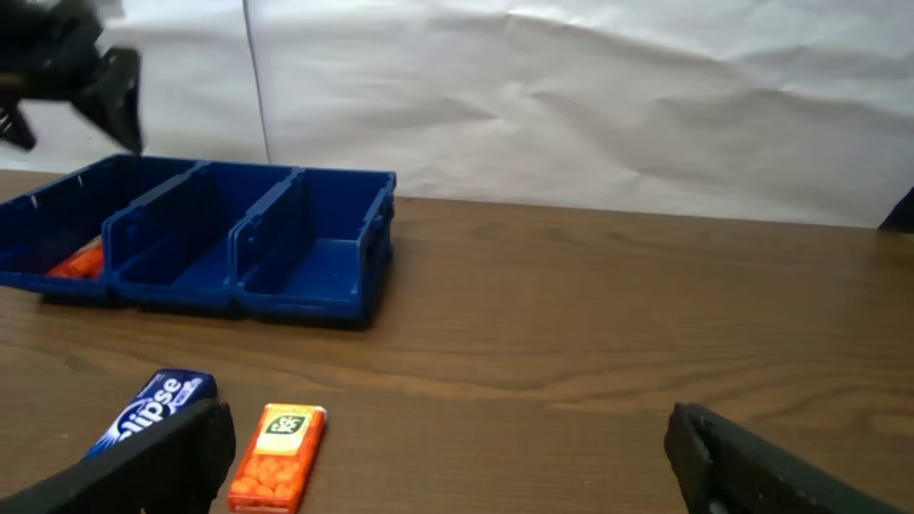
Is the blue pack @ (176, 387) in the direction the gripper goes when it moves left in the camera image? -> yes
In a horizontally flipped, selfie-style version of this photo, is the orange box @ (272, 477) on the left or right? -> right
